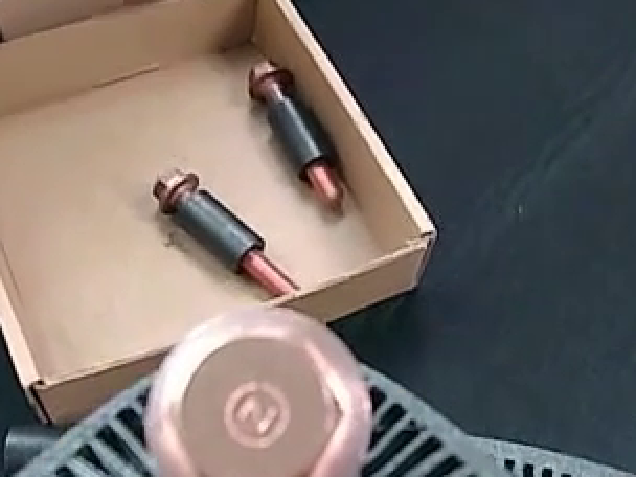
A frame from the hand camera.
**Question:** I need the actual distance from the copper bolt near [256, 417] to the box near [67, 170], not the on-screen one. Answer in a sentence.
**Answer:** The distance is about 0.30 m.

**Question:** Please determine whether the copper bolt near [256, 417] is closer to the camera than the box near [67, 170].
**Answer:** yes

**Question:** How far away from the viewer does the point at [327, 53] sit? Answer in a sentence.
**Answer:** It's roughly 0.43 m from the lens.

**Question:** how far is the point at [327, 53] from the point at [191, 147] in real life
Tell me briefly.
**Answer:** Estimated: 0.08 m.

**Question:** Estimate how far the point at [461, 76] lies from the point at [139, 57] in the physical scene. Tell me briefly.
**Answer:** Around 0.15 m, point to point.

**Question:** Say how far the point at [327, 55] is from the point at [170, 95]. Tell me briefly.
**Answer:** Just about 0.08 m.

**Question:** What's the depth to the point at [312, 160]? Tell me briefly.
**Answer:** Looks like 0.38 m.

